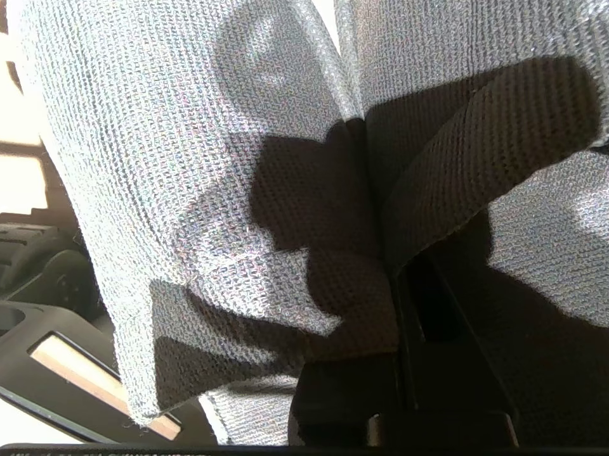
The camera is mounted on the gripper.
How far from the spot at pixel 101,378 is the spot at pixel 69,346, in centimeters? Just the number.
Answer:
3.1
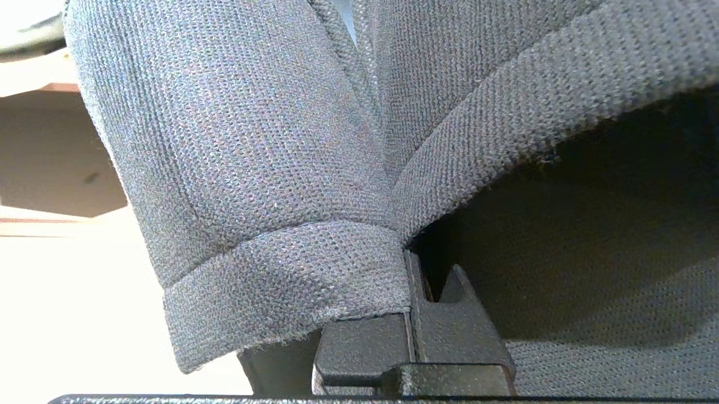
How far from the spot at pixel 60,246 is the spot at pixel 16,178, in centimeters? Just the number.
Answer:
23.6
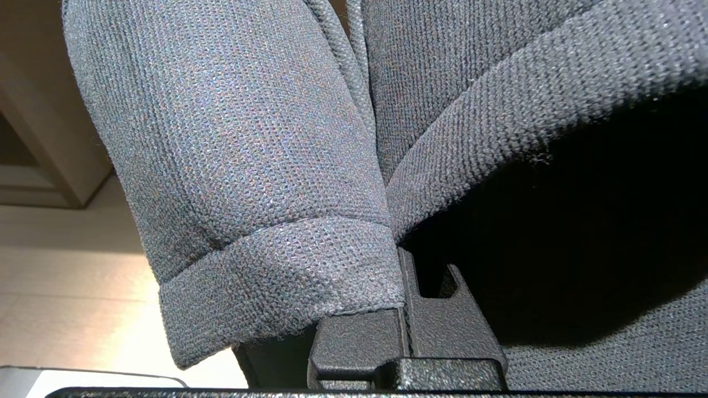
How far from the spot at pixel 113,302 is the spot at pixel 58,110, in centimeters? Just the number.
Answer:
46.4
